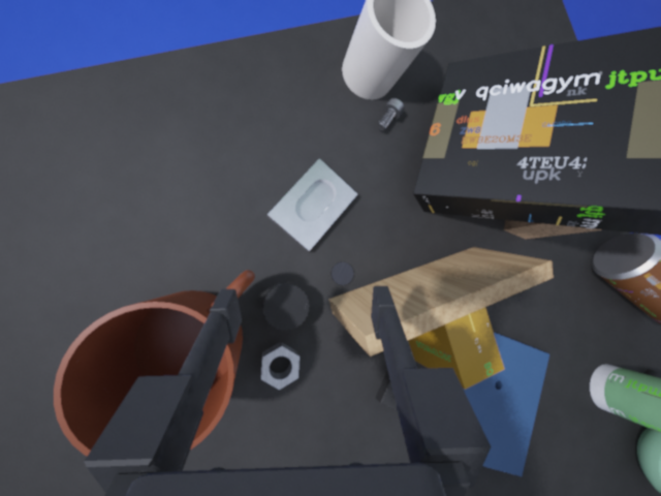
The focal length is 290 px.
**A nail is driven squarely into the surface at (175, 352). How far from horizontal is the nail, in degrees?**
90°

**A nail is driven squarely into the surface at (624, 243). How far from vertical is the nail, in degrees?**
90°

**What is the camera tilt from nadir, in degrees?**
15°

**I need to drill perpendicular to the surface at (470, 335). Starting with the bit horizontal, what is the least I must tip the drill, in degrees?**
90°

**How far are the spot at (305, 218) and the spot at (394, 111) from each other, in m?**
0.148 m

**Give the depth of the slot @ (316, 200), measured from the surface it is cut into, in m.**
0.009 m

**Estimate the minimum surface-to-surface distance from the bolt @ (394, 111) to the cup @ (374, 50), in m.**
0.009 m

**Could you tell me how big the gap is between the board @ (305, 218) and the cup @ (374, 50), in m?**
0.088 m

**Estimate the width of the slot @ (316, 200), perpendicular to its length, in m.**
0.026 m

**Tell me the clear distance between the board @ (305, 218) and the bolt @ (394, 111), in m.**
0.073 m

